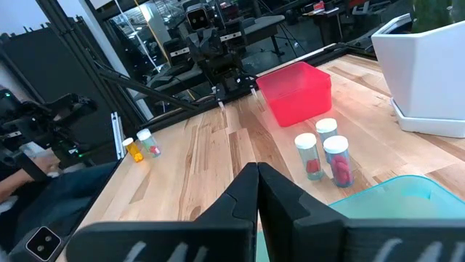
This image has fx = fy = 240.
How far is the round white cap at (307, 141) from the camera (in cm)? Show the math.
Physical size ≈ 2.7 cm
Edges: (294, 141), (316, 141)
Apparent size = 316 - 294 = 22 px
Distance = focal length · physical size / apparent size = 240 · 2.7 / 22 = 29.5 cm
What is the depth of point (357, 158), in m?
0.324
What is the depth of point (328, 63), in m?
0.702
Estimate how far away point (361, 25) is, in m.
3.295
